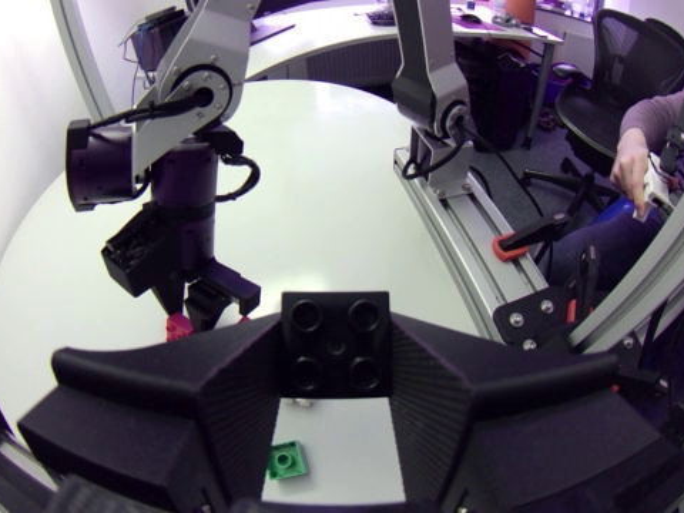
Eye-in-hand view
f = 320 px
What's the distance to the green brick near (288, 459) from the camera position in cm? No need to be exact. 23
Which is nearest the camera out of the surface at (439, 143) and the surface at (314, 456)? surface at (314, 456)
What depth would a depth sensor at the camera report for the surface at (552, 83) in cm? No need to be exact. 164
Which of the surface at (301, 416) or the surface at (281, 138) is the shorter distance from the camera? surface at (301, 416)
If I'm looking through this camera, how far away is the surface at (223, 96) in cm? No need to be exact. 17
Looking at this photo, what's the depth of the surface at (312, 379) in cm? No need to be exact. 9
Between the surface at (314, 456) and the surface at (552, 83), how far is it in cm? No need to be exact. 243
